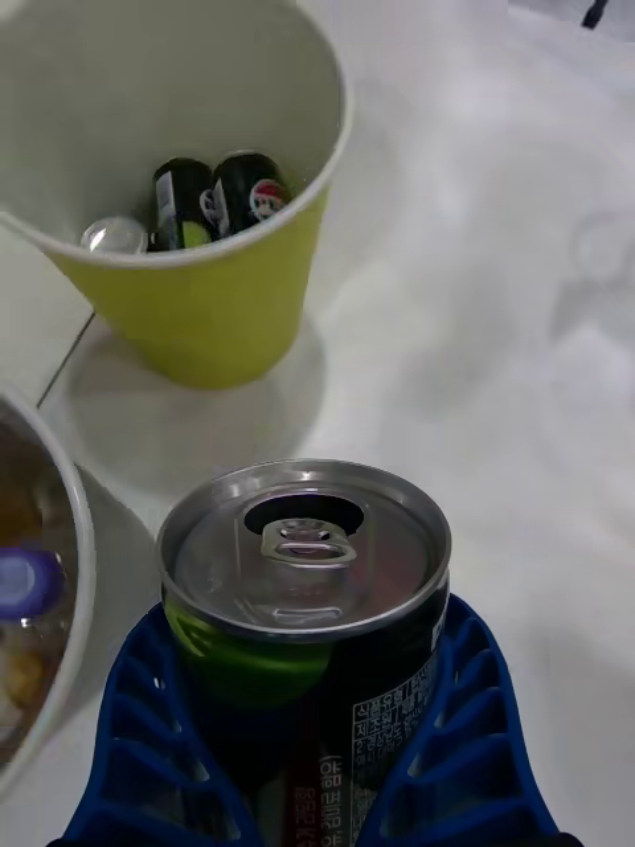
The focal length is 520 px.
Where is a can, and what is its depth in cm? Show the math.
Position in the image: (244, 189)
Opposite edges: (215, 202), (279, 173)
Span in the image = √((279 - 215)² + (202 - 173)²) = 70 px
Physical span ≈ 5.2 cm
Distance = focal length · physical span / span in the image = 520 · 5.2 / 70 = 38.6 cm
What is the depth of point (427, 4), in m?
0.602
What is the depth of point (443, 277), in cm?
49.7
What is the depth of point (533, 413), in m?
0.462
